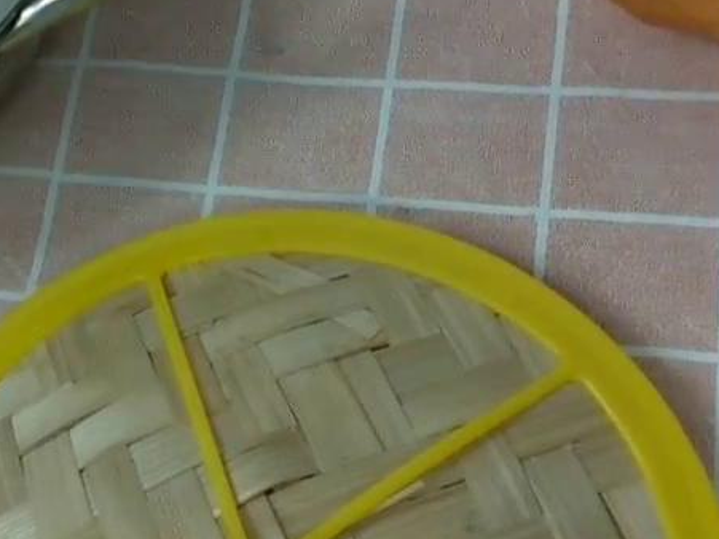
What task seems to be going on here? Unclear; perhaps handling items on a table
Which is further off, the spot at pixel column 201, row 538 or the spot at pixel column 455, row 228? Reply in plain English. Comparing how far the spot at pixel column 201, row 538 and the spot at pixel column 455, row 228 are from the camera, the farther is the spot at pixel column 455, row 228.
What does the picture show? A round, woven, tan item with a yellow rim and yellow spokes lies on a pinkish surface with a pale grid, with parts of other objects at the top corners.
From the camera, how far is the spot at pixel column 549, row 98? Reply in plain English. The depth of the spot at pixel column 549, row 98 is 434 mm.
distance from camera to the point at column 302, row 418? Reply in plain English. The distance from the camera to the point at column 302, row 418 is 368 mm.
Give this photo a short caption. Yellow-rimmed woven item on checked surface
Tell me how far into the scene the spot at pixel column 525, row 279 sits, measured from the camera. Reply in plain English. Looking through the camera, the spot at pixel column 525, row 279 is about 389 mm away.
